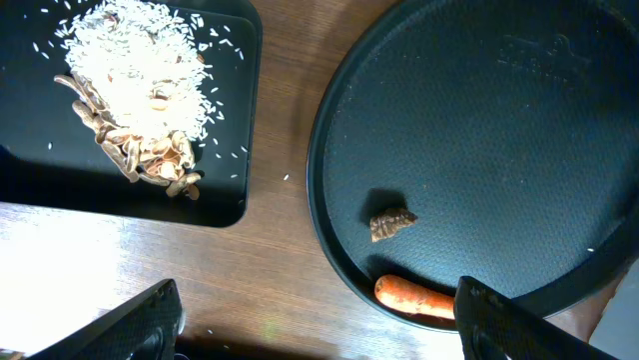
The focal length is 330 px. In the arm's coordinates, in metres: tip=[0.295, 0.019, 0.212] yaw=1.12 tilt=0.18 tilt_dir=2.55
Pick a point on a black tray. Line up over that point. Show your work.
Black tray: at (65, 176)
Spot straight below the gripper: (313, 153)
Offset right in the picture ~ -0.237 m
Offset up in the picture ~ -0.025 m
Picture right, in the arm's axes = (cos(yaw), sin(yaw)) = (cos(1.12), sin(1.12)) = (0.436, 0.900)
Picture up, in the arm's axes = (-sin(yaw), cos(yaw)) = (-0.900, 0.436)
Move = offset right * picture right + offset up * picture up = -0.237 * (0.436, 0.900) + (-0.025) * (-0.900, 0.436) = (-0.081, -0.224) m
Target = tip + move = (0.295, 0.019) + (-0.081, -0.224) = (0.214, -0.205) m
Distance to move = sqrt((-0.081)**2 + (-0.224)**2) = 0.238 m
Lined up before the move (within 0.02 m)? 0.238 >= 0.02, so no
